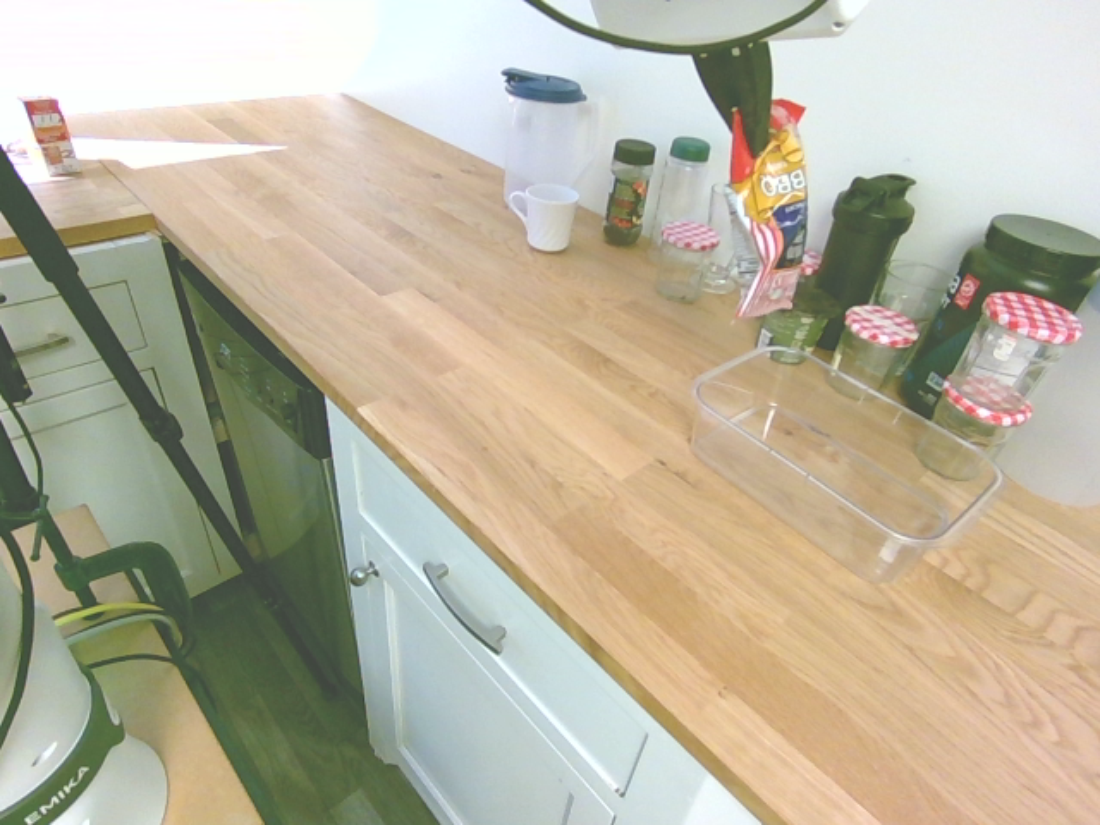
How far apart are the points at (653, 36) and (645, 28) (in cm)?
0.9
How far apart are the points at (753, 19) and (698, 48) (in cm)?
6.2
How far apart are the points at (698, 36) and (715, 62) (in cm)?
2.5
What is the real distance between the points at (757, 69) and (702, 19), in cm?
5.3
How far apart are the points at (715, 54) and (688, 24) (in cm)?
2.9
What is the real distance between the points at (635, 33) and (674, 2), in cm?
5.0
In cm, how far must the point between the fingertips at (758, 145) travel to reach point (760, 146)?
1.5
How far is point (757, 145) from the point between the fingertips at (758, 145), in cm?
1.6
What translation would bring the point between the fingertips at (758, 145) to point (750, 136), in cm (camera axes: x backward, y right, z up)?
1.6, -1.2, 0.0
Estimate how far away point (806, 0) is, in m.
0.385
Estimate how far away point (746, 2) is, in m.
0.412
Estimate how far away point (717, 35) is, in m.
0.446
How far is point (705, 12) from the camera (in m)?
0.438
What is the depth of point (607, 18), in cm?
50.0
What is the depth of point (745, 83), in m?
0.472
